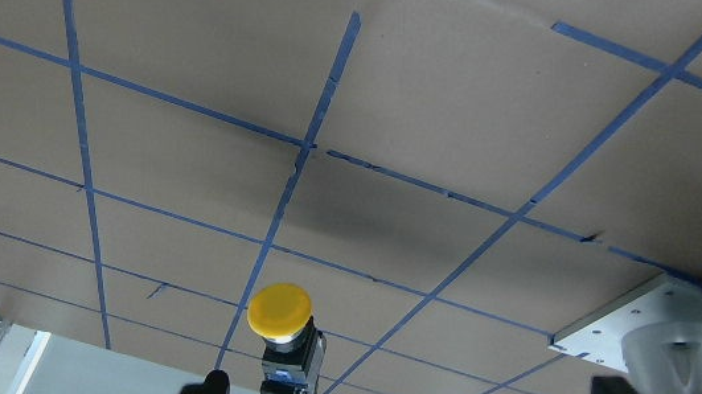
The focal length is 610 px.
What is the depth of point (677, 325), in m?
0.751
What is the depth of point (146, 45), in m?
0.558
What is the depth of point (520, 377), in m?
1.045
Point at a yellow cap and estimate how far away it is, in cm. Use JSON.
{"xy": [279, 310], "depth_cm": 56.1}
